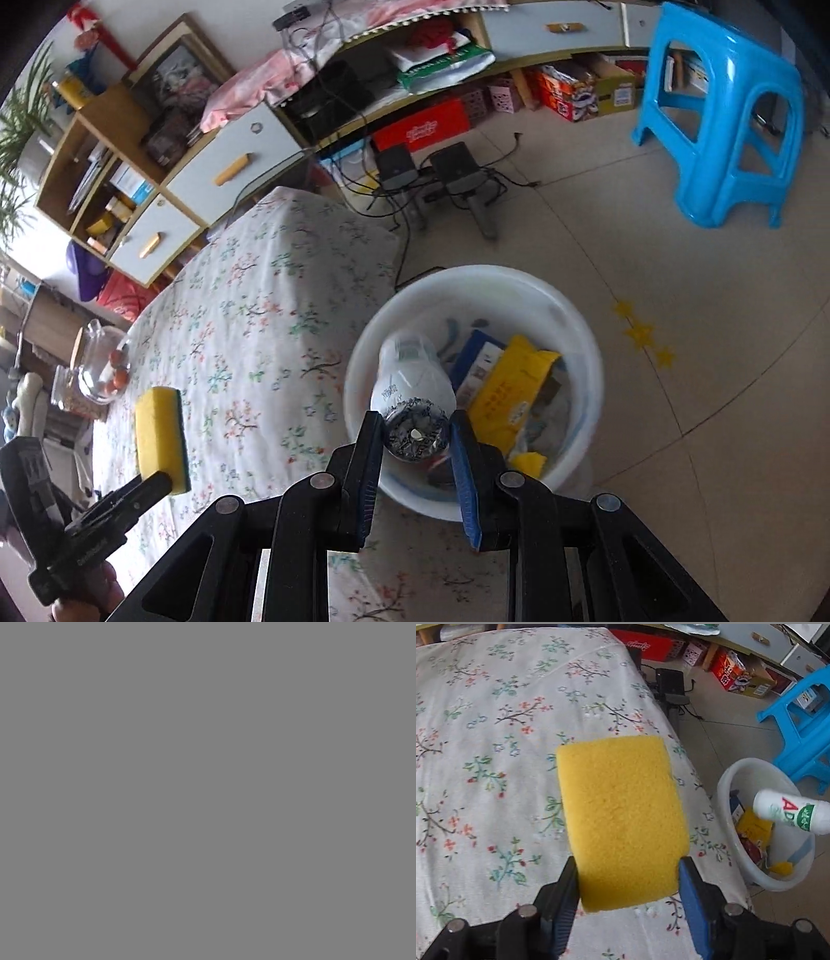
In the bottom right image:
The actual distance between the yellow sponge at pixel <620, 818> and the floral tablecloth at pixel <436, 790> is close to 178 millimetres.
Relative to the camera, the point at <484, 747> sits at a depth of 209 millimetres.
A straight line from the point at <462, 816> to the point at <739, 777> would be 353 millimetres long.
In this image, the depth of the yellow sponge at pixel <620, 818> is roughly 112 millimetres.
